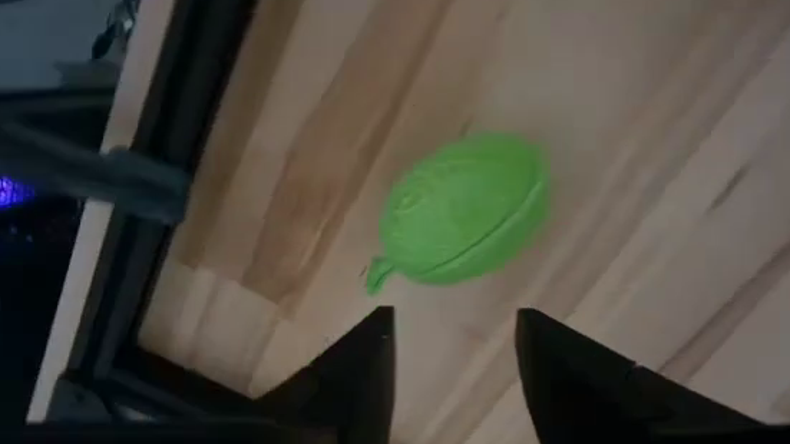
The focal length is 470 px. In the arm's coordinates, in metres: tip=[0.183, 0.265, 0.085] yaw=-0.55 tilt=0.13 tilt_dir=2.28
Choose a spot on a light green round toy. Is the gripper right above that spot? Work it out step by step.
Light green round toy: at (468, 204)
Going straight down, the gripper lands at: (465, 256)
Offset right in the picture ≈ 0.000 m
Offset up in the picture ≈ 0.019 m
Picture right, in the arm's axes = (cos(yaw), sin(yaw)) = (cos(-0.55), sin(-0.55)) = (0.853, -0.523)
Picture up, in the arm's axes = (-sin(yaw), cos(yaw)) = (0.523, 0.853)
Move = offset right * picture right + offset up * picture up = 0.000 * (0.853, -0.523) + 0.019 * (0.523, 0.853) = (0.010, 0.016) m
New position = tip + move = (0.183, 0.265) + (0.010, 0.016) = (0.193, 0.281) m
Length of the move = sqrt(0.010^2 + 0.016^2) = 0.019 m
Lined up (within 0.02 m)? 0.019 < 0.02, so yes
